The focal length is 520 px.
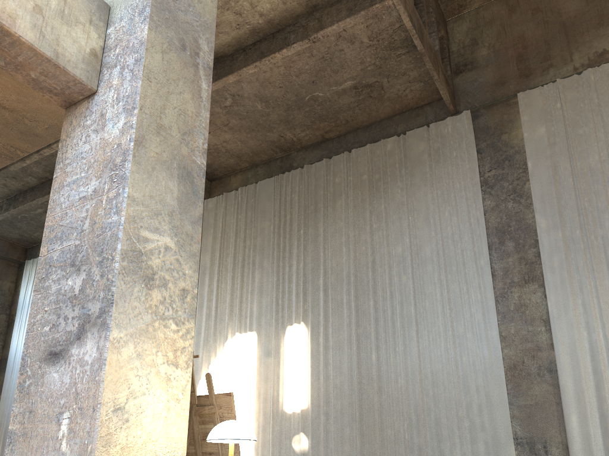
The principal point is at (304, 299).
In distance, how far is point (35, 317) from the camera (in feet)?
9.68

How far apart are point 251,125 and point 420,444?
8547mm

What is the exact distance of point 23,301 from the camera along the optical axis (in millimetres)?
18812

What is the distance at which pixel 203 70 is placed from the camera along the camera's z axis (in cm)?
365

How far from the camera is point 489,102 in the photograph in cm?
1150

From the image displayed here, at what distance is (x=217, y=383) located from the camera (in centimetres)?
1308

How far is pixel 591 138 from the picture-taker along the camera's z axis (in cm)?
995

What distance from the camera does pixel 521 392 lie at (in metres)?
9.51

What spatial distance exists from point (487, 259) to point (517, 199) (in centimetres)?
140

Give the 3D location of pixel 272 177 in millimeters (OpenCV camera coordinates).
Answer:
(-873, -3258, 14079)

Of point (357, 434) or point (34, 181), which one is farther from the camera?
point (34, 181)

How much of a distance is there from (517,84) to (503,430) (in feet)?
24.0

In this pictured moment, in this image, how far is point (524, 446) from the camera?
9.24 metres

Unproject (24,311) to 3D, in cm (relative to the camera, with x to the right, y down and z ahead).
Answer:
(-996, 46, 1857)

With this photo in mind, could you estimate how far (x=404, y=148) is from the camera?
1218 cm

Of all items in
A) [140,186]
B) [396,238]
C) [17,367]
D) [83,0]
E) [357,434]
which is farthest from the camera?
[17,367]

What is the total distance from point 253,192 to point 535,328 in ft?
26.6

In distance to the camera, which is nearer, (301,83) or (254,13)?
(254,13)

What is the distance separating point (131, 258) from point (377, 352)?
8.72 m

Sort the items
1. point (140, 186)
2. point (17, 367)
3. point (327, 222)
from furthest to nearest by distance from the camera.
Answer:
point (17, 367) → point (327, 222) → point (140, 186)

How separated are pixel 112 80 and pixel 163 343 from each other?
170cm

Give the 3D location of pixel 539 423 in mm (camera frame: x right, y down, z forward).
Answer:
(4142, 2212, 9226)

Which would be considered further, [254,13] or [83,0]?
[254,13]
